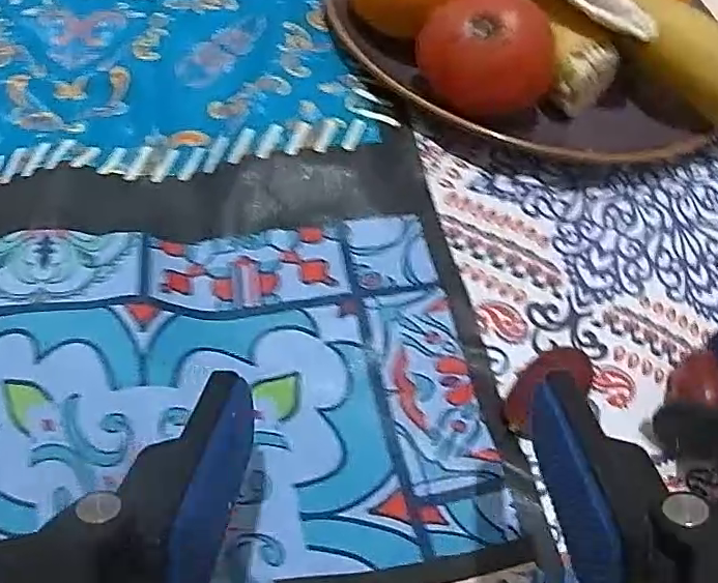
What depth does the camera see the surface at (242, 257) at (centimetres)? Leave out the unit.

20.3

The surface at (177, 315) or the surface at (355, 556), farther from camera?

surface at (177, 315)

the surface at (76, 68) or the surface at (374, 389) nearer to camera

surface at (374, 389)

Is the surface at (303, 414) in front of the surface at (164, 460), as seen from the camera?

No.

